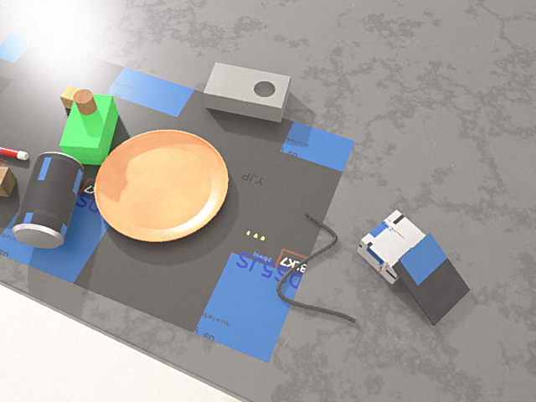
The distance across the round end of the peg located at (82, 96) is 2.8 cm.
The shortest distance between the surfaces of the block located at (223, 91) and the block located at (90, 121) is 13.9 cm.
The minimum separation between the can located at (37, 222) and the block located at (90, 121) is 2.4 cm.
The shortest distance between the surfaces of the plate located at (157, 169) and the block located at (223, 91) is 6.9 cm.
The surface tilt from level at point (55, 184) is 28 deg.
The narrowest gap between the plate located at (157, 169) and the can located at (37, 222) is 1.8 cm.
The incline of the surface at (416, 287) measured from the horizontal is 26 deg.
